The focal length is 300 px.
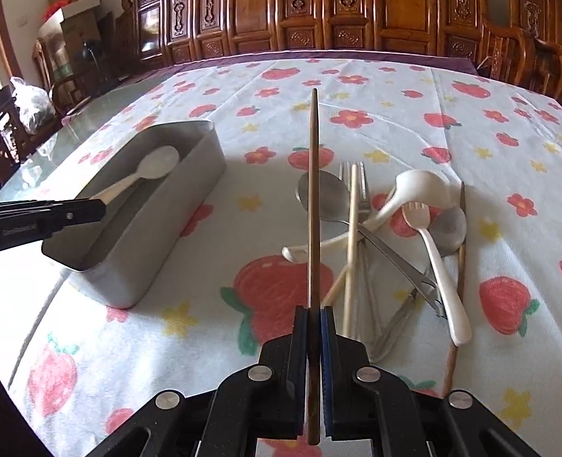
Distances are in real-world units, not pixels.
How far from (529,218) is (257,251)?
256 millimetres

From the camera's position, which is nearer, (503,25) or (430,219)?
(430,219)

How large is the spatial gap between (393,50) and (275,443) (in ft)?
4.311

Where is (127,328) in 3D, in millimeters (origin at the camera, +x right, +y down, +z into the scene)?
(-124, 77, 204)

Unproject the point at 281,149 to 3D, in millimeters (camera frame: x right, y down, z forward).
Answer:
(0, -92, 336)

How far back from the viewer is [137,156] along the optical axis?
0.333 m

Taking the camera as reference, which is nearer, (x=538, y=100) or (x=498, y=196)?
(x=498, y=196)

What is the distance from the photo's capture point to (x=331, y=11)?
1.009 metres

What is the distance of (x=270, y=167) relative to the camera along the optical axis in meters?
0.313

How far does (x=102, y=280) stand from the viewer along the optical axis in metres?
0.189

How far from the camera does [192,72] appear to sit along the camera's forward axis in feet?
2.363

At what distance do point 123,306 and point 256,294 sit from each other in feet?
0.374

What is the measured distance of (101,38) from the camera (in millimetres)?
1490

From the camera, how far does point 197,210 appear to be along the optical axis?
0.938 feet

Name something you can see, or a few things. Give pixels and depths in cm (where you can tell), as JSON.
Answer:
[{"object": "spoon", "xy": [142, 172], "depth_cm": 28.1}, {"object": "dark brown chopstick", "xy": [314, 188]}]

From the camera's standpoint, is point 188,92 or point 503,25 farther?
point 503,25

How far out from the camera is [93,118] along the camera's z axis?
671 mm

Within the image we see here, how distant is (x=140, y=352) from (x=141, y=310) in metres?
0.037
